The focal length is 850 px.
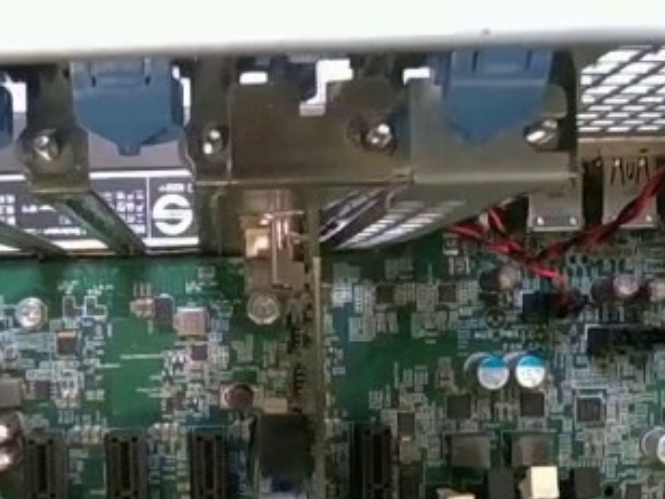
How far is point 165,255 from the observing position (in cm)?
21.2

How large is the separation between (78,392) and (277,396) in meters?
0.05

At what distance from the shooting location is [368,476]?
211 millimetres

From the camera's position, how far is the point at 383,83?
0.11m

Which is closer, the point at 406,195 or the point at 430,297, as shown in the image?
the point at 406,195

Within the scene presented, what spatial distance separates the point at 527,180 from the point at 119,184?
2.08 inches

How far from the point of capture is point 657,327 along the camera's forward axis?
22.1 centimetres

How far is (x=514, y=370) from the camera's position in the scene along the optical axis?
218 mm

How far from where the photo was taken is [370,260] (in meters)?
0.22

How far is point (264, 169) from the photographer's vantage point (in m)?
0.11

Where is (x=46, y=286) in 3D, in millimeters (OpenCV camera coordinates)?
(-72, 9, 207)

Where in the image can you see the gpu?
[281,478]

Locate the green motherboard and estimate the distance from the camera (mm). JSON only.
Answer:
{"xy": [150, 389], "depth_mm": 209}

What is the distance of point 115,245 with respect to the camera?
0.19 metres

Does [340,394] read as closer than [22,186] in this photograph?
No

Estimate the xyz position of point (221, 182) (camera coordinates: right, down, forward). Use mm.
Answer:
(-14, -8, 106)

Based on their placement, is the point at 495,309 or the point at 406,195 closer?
the point at 406,195

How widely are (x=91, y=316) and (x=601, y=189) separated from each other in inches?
4.97

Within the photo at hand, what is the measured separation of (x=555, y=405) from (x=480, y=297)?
0.111 feet
